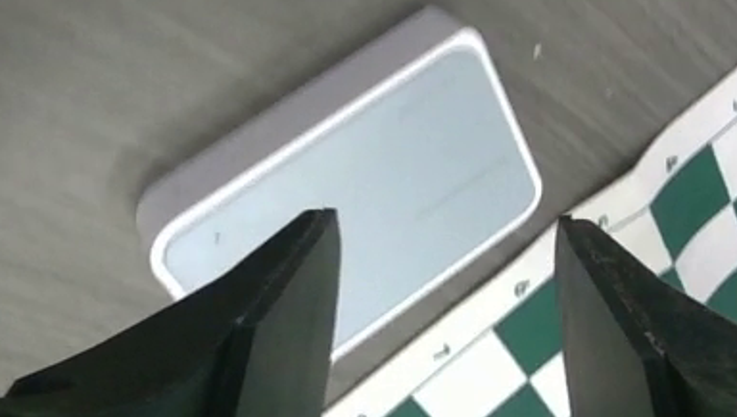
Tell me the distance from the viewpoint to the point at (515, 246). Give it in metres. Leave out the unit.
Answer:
0.291
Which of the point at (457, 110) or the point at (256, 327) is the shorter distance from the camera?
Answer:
point at (256, 327)
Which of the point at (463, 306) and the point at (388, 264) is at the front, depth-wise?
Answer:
point at (388, 264)
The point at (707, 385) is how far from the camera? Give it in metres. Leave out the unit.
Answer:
0.070
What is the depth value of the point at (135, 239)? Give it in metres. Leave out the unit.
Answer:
0.233
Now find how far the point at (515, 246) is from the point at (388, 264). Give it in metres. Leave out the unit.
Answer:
0.067
